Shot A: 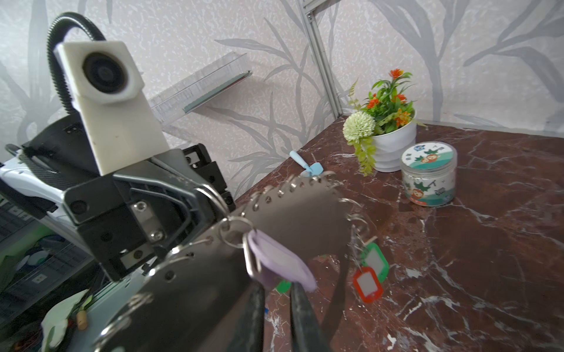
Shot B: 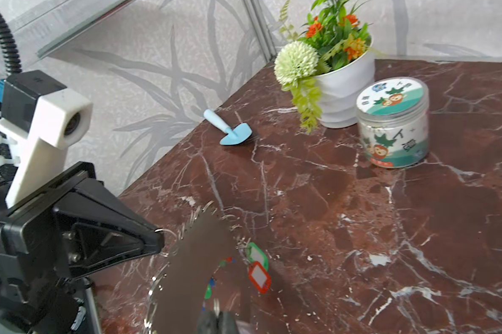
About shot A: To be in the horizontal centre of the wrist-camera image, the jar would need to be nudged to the left.
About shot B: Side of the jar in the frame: right.
